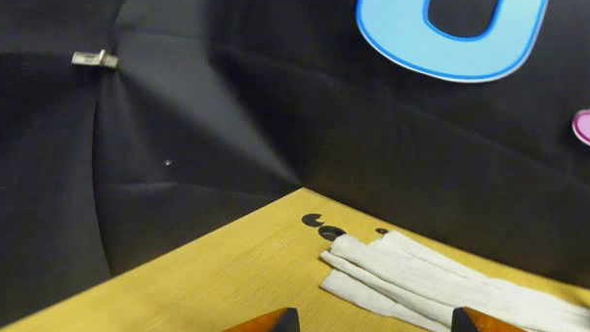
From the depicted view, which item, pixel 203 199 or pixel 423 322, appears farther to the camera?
pixel 203 199

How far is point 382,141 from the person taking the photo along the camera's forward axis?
545 millimetres

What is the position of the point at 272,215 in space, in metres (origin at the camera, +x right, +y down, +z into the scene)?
(-0.047, 0.106, 0.597)

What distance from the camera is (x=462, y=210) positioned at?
0.517 m

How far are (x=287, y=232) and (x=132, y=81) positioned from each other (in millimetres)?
492

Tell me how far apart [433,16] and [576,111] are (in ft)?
0.941

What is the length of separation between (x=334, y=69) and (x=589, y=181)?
0.500 metres

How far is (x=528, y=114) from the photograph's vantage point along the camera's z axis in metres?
0.373

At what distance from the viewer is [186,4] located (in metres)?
0.566

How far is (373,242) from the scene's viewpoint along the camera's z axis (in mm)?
548

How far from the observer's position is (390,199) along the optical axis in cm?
60.7

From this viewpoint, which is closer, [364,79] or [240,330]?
[240,330]

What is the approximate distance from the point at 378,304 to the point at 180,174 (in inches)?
21.28

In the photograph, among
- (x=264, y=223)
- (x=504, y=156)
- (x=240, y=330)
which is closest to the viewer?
(x=240, y=330)

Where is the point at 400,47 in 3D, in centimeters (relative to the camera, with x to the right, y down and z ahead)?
(15.5, -21.3, 43.5)

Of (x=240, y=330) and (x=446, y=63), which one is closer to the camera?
(x=240, y=330)

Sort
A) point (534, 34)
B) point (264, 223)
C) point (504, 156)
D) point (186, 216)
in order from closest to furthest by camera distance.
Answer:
1. point (534, 34)
2. point (504, 156)
3. point (264, 223)
4. point (186, 216)

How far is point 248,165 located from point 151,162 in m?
0.235

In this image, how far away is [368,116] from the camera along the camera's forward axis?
534 mm

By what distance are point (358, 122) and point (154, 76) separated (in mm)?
452

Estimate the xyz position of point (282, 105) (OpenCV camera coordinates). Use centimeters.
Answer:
(-2.8, -13.5, 61.7)

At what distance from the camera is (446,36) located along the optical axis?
1.300 ft

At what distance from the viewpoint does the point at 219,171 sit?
28.11 inches
